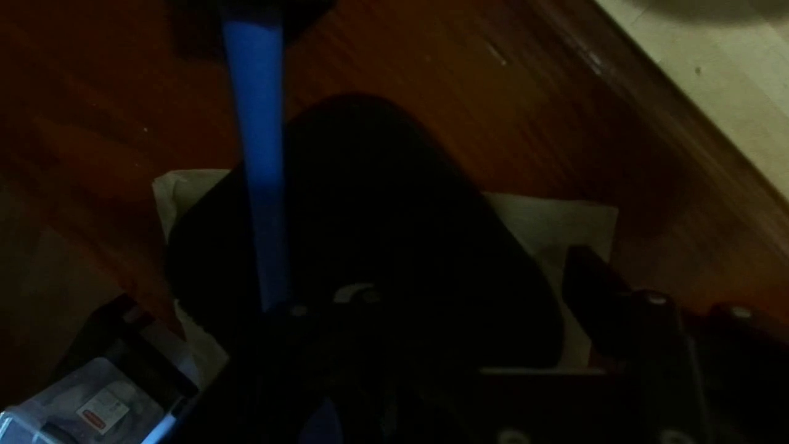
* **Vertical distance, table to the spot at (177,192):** 0.0 cm.
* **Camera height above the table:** 17.3 cm.
